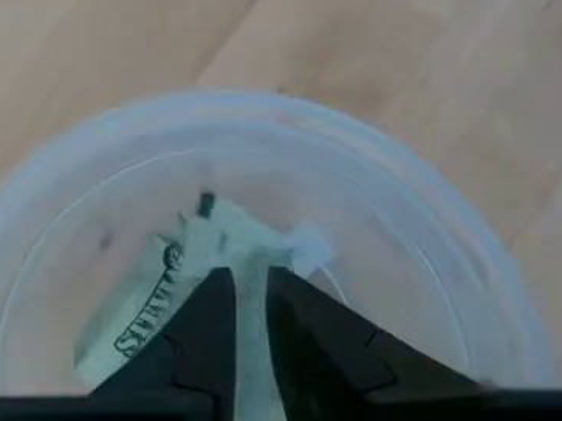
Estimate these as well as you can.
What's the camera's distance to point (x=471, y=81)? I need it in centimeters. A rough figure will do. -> 14 cm
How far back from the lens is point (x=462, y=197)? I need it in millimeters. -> 127 mm
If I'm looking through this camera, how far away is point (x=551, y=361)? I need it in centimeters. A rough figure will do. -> 13 cm
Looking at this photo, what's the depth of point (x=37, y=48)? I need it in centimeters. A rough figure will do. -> 13 cm
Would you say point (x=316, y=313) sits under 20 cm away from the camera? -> yes
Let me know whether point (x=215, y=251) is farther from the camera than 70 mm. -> yes
